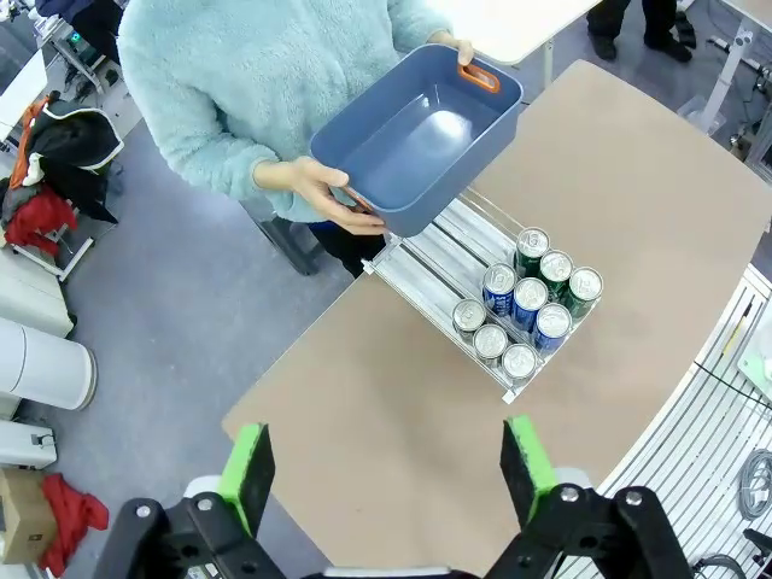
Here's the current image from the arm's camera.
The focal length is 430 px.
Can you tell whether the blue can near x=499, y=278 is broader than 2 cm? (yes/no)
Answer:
Yes.
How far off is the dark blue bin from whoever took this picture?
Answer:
Around 64.2 cm.
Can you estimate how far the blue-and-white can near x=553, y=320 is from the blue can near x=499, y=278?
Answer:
Around 10.2 cm.
